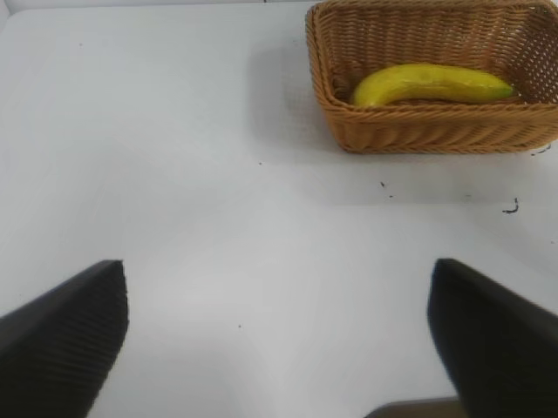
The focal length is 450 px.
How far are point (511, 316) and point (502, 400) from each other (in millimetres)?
17

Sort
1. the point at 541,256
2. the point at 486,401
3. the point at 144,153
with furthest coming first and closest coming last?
the point at 144,153
the point at 541,256
the point at 486,401

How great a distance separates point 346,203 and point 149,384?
236 mm

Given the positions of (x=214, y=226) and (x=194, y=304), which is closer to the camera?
(x=194, y=304)

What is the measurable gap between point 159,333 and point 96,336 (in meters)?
0.272

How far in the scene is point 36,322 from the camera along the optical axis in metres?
0.085

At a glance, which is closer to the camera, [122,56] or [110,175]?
[110,175]

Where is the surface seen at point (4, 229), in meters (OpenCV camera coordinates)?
(-0.257, 0.029, 0.417)

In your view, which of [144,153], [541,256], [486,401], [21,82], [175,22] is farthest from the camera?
[175,22]

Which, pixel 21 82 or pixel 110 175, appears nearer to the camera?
pixel 110 175

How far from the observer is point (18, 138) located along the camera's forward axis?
49.0 cm

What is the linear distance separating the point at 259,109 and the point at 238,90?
0.141ft

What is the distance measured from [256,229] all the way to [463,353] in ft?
1.068

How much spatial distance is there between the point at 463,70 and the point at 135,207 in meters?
0.375

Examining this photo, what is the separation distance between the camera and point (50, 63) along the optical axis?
57.5cm

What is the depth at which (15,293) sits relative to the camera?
0.380 metres

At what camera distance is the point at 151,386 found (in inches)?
13.19

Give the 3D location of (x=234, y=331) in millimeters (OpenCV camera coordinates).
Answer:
(-40, 108, 363)

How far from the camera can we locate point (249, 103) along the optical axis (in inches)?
21.06

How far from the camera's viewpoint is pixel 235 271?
0.396m

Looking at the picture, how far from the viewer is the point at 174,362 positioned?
13.64 inches

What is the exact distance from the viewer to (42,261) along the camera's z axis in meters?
0.398

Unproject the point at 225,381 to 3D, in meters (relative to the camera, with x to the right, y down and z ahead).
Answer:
(-0.044, 0.139, 0.339)
